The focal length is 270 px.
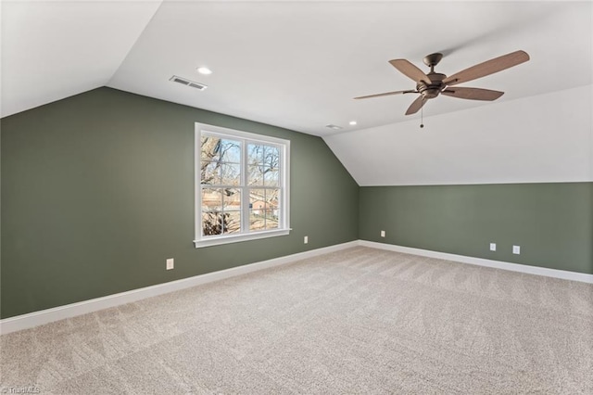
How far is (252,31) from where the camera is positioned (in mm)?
1878

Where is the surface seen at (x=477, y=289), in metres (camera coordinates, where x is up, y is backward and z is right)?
(-1.20, -3.48, 2.36)

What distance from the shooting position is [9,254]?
239 centimetres

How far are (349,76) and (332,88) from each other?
34 centimetres

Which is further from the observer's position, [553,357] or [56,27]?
[553,357]

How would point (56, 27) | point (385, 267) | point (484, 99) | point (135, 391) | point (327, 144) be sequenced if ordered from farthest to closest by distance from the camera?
point (327, 144) > point (385, 267) > point (484, 99) > point (135, 391) > point (56, 27)

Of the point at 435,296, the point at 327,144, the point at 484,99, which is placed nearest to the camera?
the point at 484,99

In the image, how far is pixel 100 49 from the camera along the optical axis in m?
1.88

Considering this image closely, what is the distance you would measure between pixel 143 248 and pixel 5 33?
2.45 m

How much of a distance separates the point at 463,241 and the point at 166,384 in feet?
16.5

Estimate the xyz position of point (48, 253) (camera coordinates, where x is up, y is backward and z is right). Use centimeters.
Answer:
(-54, -257, -238)

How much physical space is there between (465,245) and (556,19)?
397cm

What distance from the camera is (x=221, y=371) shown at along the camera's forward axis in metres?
1.88

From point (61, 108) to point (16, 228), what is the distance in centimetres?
119

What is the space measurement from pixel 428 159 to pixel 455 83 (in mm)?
2915

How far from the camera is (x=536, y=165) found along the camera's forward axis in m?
3.98

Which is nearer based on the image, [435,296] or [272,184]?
[435,296]

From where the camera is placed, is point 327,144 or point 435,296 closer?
point 435,296

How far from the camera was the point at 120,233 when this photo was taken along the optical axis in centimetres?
300

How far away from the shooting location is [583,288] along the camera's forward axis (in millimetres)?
3498

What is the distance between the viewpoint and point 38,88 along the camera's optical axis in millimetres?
2070

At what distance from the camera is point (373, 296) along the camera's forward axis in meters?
3.27

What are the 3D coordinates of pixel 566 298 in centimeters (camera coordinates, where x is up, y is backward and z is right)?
(-120, -319, 321)
